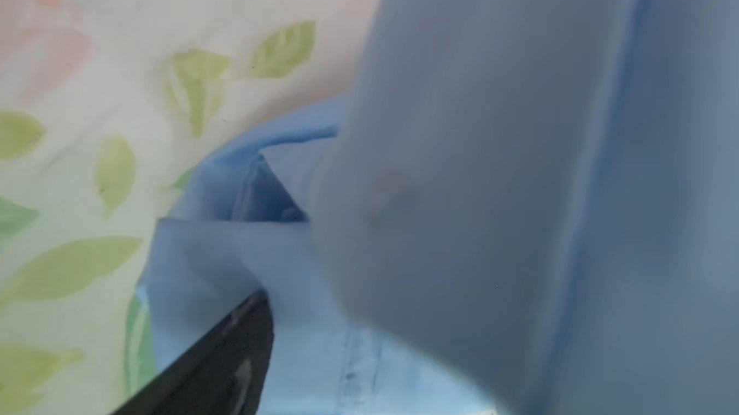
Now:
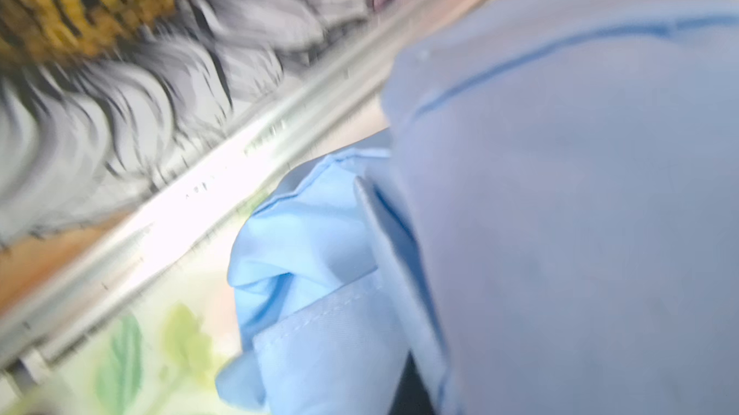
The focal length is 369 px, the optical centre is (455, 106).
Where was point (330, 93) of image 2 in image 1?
out of view
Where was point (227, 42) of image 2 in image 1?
out of view
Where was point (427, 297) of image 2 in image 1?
moved
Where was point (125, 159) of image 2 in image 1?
out of view
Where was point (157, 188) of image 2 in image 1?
out of view
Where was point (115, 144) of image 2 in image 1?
out of view
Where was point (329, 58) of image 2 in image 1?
out of view
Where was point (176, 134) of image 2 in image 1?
out of view
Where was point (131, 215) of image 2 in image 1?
out of view
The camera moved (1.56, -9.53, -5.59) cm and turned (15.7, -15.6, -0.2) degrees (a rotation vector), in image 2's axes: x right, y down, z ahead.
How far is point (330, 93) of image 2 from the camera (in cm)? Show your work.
Match in image 1: out of view, so can't triangulate
Estimated depth ≈ 30.0 cm
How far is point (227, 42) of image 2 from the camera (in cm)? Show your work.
Match in image 1: out of view, so can't triangulate
Estimated depth ≈ 20.4 cm
